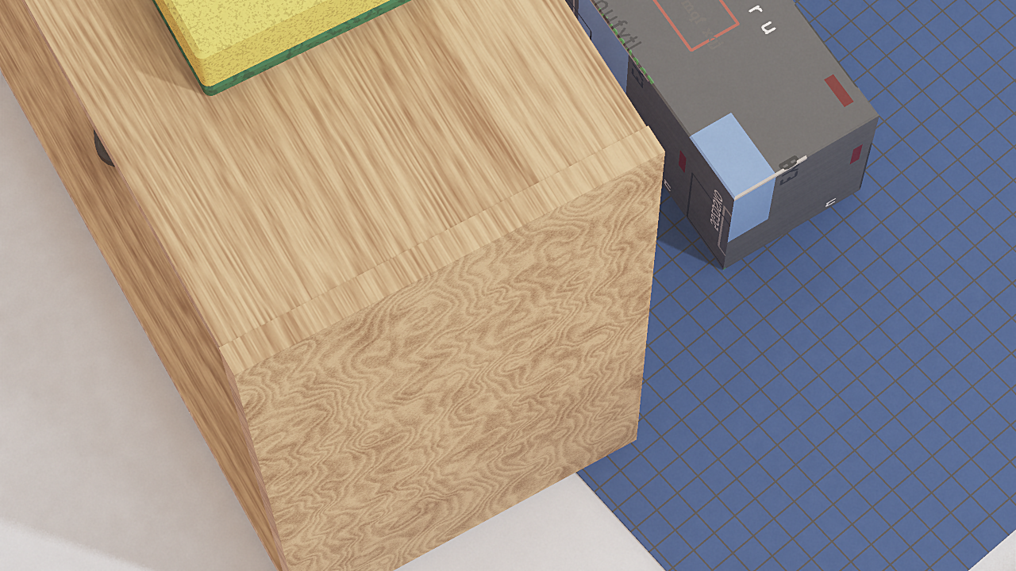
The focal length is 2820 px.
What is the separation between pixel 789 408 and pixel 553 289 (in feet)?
0.776

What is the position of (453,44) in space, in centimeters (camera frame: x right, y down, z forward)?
(-1.8, -7.9, 92.4)

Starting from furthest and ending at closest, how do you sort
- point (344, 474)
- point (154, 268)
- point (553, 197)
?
1. point (154, 268)
2. point (344, 474)
3. point (553, 197)

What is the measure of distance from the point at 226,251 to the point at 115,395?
0.971ft

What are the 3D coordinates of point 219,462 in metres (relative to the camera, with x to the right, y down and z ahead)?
(-0.118, 0.072, 1.153)

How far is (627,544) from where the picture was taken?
3.775 ft

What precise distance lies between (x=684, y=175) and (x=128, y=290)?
237 millimetres

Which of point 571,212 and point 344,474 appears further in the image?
point 344,474

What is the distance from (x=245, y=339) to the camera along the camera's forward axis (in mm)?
884

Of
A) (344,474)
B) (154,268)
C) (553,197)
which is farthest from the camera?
(154,268)

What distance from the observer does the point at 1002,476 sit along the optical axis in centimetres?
115.8

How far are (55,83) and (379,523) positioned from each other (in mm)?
268

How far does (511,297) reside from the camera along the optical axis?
94.9 centimetres

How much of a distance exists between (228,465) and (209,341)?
0.182 ft

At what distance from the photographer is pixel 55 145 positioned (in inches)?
47.56

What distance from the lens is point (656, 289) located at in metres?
1.191

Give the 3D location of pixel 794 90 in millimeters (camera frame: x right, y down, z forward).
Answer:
(116, -79, 1144)

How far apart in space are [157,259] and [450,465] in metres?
0.191

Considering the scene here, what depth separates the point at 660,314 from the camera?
3.895 ft

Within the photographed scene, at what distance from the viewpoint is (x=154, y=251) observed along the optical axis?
1.189 metres

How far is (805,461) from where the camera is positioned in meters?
1.162
